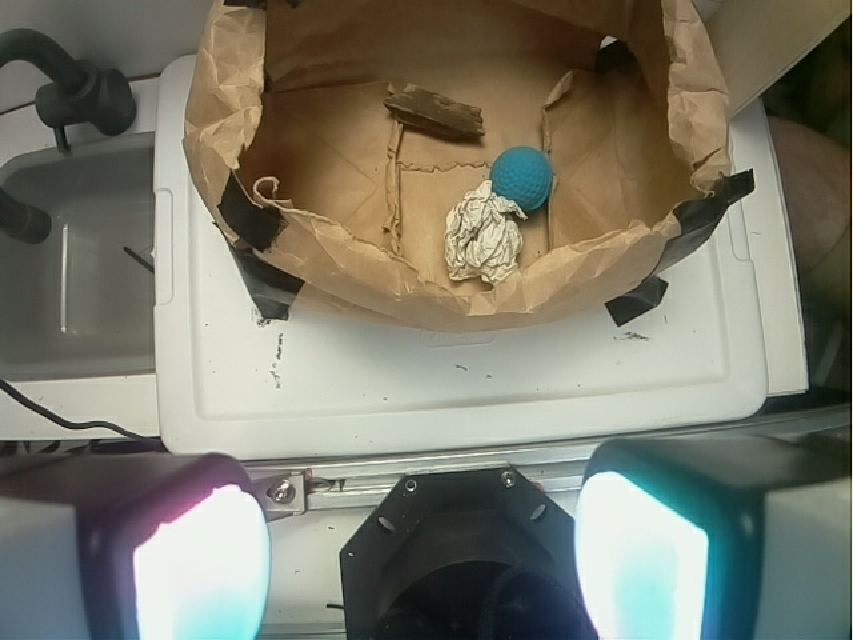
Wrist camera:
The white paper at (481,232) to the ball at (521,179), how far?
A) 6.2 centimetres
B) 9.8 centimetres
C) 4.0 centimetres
C)

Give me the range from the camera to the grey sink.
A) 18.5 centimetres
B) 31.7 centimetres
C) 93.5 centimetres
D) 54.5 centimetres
B)

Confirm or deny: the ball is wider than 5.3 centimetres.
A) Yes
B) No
B)

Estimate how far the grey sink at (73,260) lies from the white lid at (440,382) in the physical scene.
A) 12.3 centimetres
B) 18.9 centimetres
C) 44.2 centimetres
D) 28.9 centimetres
D)

